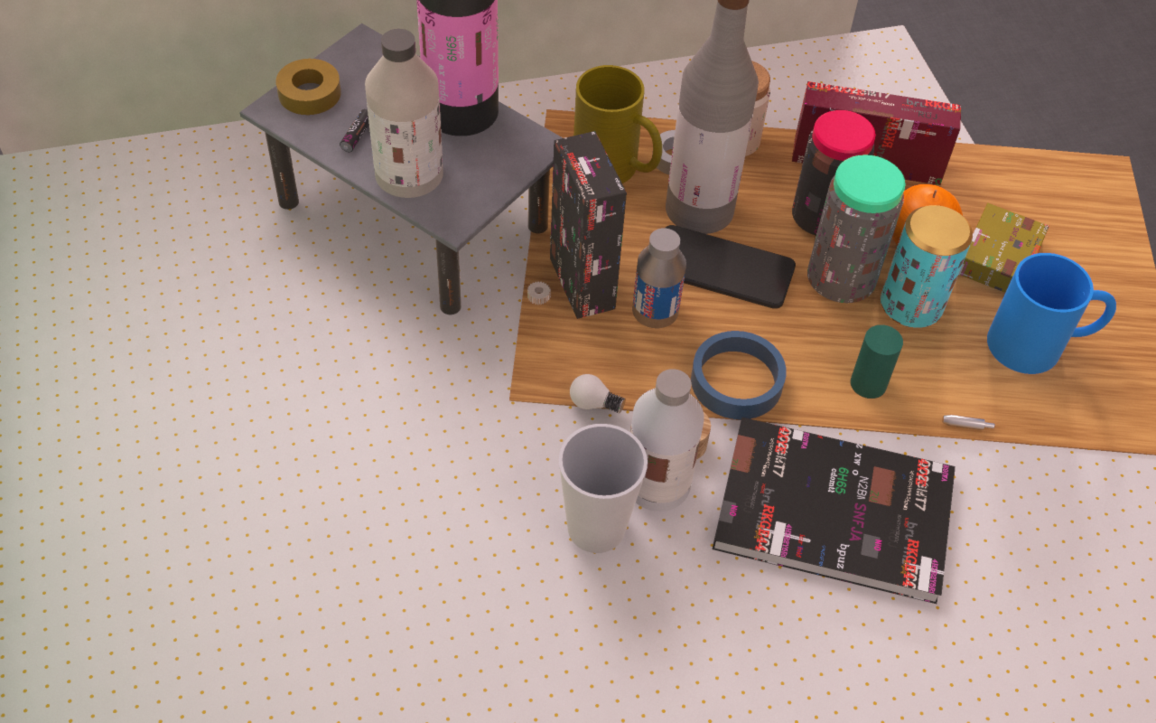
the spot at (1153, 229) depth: 2.62 m
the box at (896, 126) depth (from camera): 1.49 m
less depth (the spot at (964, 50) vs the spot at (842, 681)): the spot at (842, 681)
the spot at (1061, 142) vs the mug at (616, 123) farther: the spot at (1061, 142)
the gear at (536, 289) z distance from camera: 1.43 m
